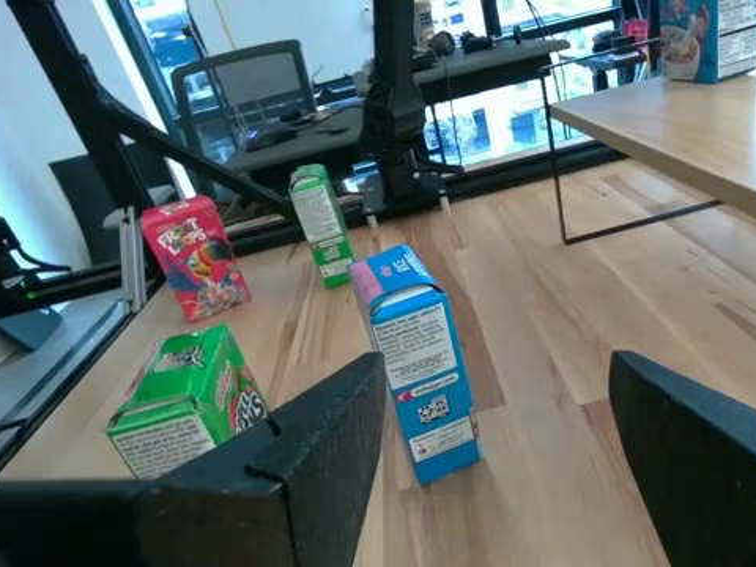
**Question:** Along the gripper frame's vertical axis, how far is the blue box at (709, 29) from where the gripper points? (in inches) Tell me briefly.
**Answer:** Move 4.1 in up.

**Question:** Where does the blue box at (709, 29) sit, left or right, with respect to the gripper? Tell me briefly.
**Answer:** right

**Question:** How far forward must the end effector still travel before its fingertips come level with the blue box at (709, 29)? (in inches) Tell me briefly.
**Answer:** 13.5 in from the fingertips.

